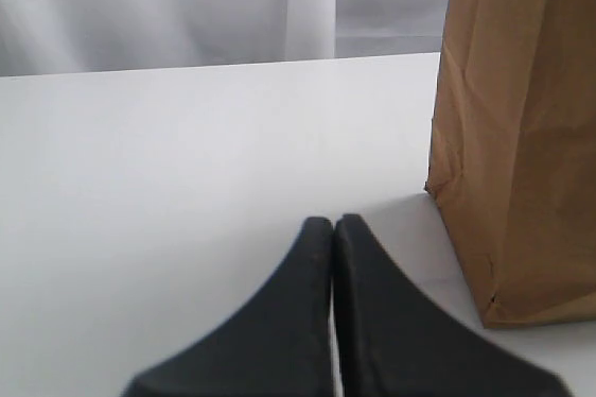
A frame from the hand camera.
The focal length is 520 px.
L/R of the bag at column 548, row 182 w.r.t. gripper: Right
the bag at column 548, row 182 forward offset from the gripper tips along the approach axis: 136 millimeters
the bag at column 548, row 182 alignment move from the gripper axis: 108 millimeters to the right and 42 millimeters down
